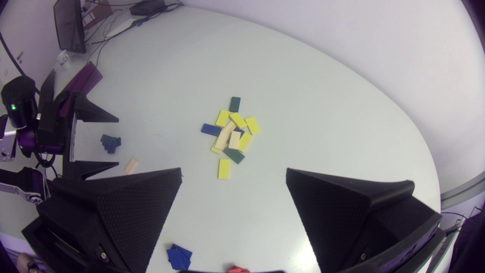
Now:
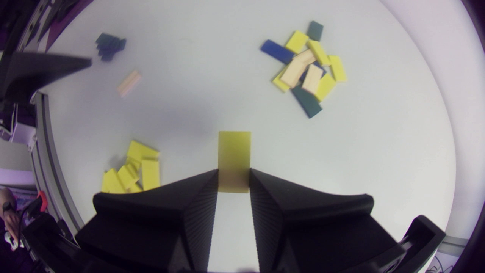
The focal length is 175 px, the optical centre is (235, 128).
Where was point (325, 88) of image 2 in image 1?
[244, 143]
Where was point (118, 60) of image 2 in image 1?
[119, 152]
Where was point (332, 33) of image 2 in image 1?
[246, 102]
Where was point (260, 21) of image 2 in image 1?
[198, 110]
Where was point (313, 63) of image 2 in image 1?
[234, 129]
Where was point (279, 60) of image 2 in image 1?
[212, 135]
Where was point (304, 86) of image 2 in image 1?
[229, 147]
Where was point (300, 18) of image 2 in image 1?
[223, 97]
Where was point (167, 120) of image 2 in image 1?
hidden
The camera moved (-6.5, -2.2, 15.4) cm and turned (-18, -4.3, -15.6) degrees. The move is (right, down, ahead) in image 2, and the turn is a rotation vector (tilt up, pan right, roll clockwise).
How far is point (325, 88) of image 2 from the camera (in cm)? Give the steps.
Match in image 1: (244, 143)
Lens distortion: too large to triangulate
Estimated depth ~ 19.9 cm
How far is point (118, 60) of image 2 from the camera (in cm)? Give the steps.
Match in image 1: (119, 152)
Lens distortion: too large to triangulate
Estimated depth ~ 21.3 cm
